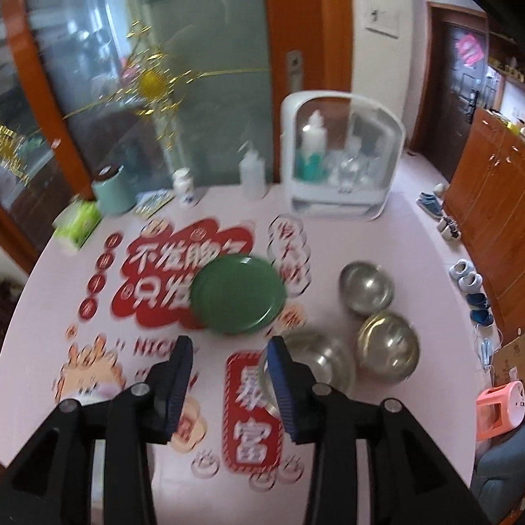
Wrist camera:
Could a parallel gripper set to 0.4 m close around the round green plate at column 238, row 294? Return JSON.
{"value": true}
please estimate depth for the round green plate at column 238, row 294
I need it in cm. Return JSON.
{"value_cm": 47.4}
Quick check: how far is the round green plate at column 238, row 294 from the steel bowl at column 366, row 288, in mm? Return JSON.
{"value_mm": 246}
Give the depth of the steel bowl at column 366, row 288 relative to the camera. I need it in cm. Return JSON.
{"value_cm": 41.0}
